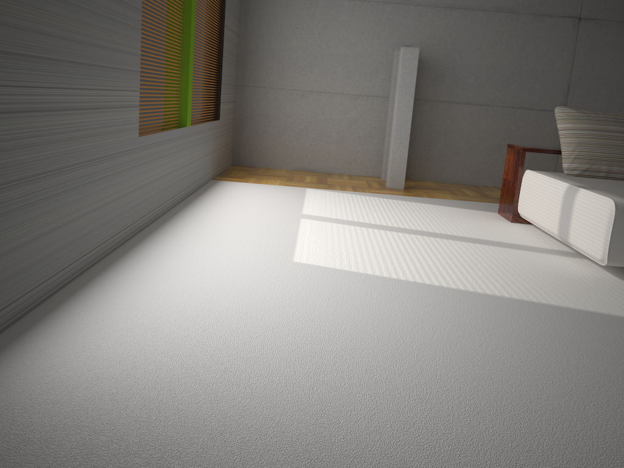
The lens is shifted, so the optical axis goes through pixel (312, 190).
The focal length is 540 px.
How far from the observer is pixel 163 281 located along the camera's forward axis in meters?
2.84

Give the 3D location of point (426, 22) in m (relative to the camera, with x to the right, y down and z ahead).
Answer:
(1.51, -2.21, 7.10)

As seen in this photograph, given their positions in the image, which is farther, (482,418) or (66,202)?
(66,202)

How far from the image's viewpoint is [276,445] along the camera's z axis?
158cm

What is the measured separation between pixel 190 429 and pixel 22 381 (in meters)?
0.64

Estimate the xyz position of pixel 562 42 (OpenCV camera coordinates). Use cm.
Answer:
(330, -196, 710)

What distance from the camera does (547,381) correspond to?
210cm

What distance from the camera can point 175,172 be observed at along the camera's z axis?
4.54 meters

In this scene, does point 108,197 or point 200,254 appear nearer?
point 108,197

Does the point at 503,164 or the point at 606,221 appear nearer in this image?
the point at 606,221

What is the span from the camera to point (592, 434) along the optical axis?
1.77m

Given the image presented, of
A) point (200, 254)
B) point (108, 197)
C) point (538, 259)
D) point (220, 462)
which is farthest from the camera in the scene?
point (538, 259)

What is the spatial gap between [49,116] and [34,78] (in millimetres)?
198

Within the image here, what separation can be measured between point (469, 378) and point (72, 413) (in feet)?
4.61

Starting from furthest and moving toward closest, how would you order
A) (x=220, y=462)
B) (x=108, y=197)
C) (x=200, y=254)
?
(x=200, y=254) → (x=108, y=197) → (x=220, y=462)

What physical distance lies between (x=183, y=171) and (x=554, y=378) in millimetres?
3522

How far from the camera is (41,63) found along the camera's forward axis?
2255mm

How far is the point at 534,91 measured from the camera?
7.22 meters

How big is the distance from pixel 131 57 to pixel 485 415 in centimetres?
273

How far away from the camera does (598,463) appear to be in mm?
1622

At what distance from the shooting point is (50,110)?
2362 mm

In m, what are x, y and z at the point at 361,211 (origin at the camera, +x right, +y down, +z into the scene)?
(0.46, 0.19, 5.03)

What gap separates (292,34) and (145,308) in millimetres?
5391
